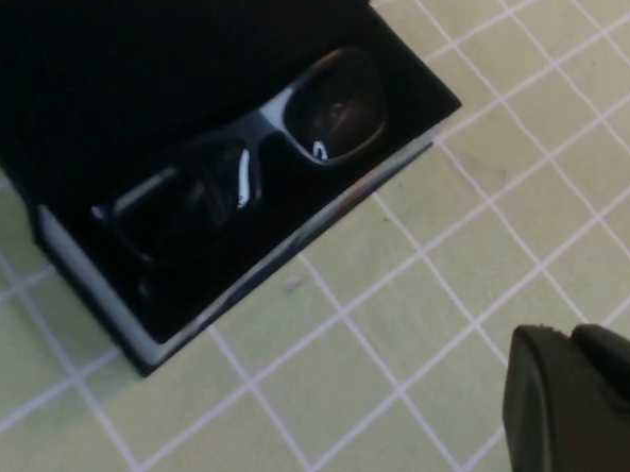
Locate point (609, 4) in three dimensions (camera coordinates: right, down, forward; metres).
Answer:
(0.179, -0.141, 0.393)

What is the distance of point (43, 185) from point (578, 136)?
0.268 m

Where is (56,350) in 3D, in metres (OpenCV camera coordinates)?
(-0.098, 0.043, 0.245)

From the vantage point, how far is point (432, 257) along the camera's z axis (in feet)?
0.969

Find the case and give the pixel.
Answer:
(109, 295)

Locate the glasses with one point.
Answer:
(245, 171)

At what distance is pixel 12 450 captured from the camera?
227 millimetres

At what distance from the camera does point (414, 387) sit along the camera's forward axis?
268 mm

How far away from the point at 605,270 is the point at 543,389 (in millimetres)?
254

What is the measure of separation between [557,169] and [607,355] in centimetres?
25.5

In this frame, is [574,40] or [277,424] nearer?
[277,424]

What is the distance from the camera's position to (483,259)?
301mm

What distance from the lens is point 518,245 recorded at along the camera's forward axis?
1.015ft

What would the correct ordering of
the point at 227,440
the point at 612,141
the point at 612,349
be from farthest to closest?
the point at 612,141 > the point at 227,440 > the point at 612,349

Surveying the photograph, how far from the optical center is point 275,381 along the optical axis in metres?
0.257

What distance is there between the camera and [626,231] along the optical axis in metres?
0.330

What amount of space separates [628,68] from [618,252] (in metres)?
0.122

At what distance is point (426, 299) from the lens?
11.26 inches

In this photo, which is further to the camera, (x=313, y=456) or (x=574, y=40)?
(x=574, y=40)
